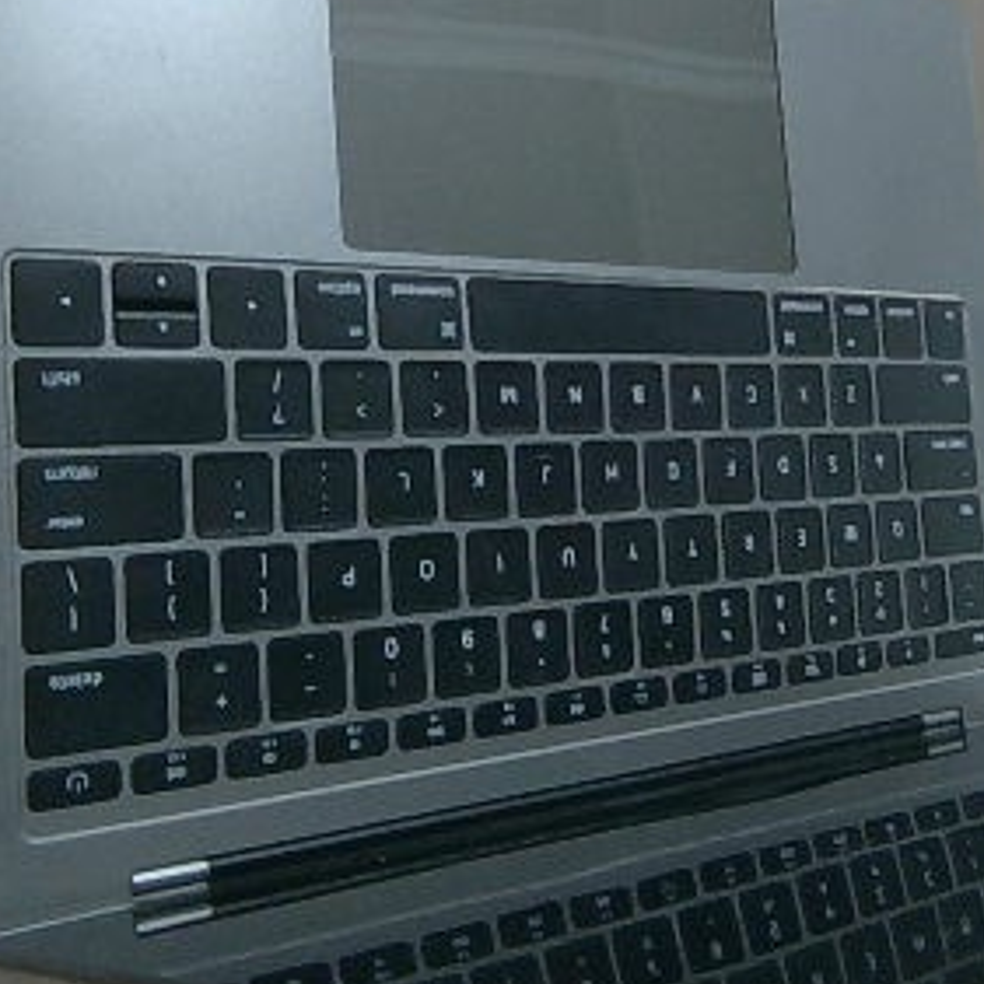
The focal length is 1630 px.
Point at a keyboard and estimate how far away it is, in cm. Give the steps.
Pixel: (344, 520)
Edge pixels: (490, 275), (510, 744)
Apparent span = √((510 - 490)² + (744 - 275)²) = 469 px
Physical span ≈ 10.4 cm
Distance = focal length × physical span / apparent span = 1630 × 10.4 / 469 = 36.1 cm
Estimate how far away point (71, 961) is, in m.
0.266
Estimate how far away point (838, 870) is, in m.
0.218
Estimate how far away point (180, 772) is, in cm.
30.9
